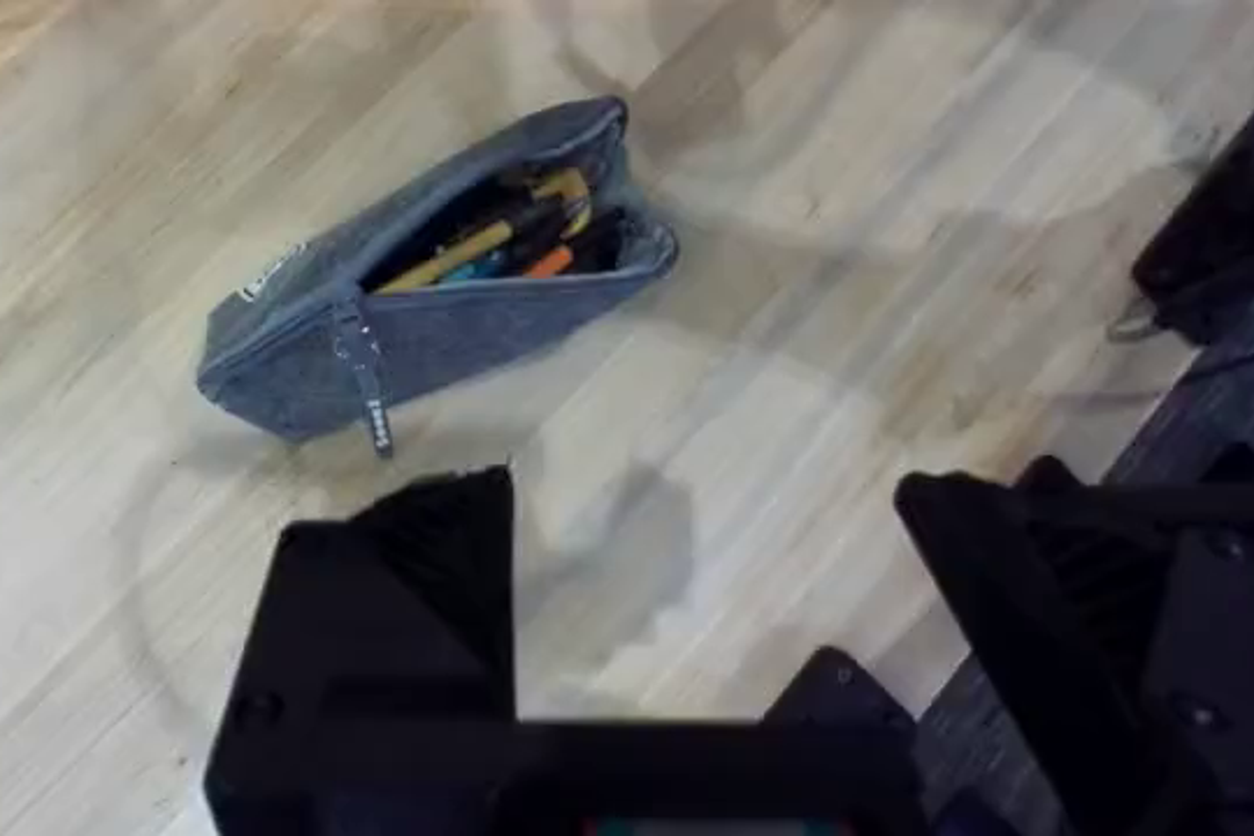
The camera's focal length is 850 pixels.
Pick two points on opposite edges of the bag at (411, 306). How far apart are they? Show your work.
Actual size ~ 22.8 cm
Opposite edges: (243, 417), (625, 166)
Apparent size = sqrt((625 - 243)**2 + (417 - 166)**2) = 457 px
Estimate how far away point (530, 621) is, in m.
0.44
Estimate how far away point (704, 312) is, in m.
0.47
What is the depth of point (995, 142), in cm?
51.0
